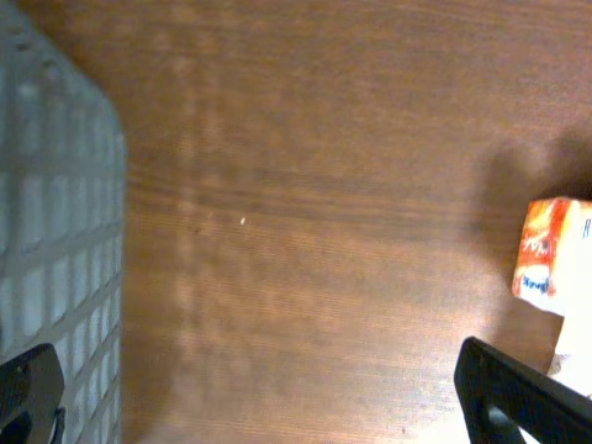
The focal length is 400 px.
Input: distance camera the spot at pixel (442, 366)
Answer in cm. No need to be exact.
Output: 33
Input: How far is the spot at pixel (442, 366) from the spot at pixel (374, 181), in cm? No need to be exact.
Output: 16
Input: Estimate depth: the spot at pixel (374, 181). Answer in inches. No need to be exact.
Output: 13
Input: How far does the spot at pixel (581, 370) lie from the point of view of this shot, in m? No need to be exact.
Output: 0.33
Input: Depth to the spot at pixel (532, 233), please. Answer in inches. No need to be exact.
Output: 12
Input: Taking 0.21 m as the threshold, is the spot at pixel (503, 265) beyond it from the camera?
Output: Yep.
